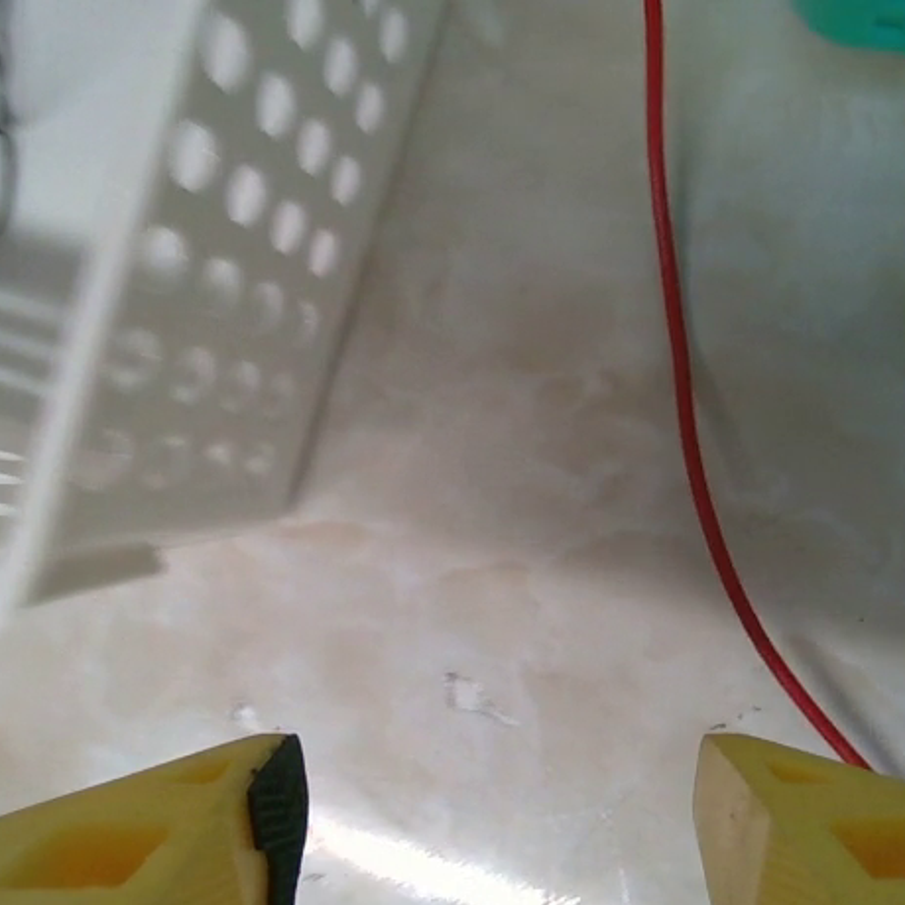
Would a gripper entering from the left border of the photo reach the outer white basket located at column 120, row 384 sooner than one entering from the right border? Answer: yes
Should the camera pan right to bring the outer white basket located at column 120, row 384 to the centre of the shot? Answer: no
